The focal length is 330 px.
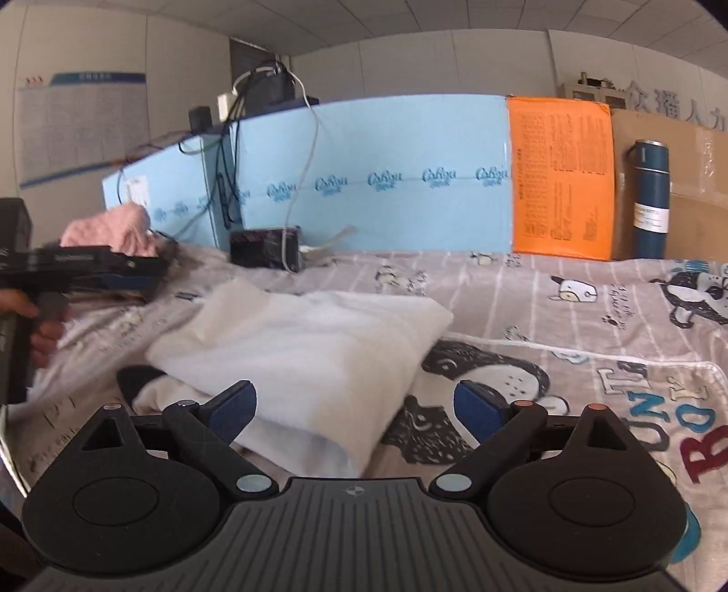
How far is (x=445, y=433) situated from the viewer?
195 millimetres

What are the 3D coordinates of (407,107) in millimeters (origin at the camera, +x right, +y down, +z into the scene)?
(88, -308, 468)

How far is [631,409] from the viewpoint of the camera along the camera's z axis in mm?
169

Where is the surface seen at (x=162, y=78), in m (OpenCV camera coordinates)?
(-1.603, -1.899, 2.072)

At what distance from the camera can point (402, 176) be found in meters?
0.513

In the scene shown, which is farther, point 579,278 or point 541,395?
point 579,278

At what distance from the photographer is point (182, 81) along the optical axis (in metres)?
2.284

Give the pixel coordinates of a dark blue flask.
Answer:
[649, 201]

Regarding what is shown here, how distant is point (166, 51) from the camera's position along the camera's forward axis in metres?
2.005

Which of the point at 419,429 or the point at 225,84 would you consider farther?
the point at 225,84

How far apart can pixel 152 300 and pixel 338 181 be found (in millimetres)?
360

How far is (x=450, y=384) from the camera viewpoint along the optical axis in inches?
9.42

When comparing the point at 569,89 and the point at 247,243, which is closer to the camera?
the point at 247,243

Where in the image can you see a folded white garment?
(310,346)

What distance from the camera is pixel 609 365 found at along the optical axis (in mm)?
222

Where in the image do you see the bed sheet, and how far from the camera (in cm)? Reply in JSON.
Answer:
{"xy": [546, 319], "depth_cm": 30.9}

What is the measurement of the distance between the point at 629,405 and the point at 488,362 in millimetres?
123

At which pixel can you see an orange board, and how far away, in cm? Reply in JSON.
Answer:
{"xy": [562, 178], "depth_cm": 48.1}

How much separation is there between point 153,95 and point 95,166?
83.2 centimetres

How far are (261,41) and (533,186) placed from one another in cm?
406.0

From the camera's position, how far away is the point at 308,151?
1.702ft
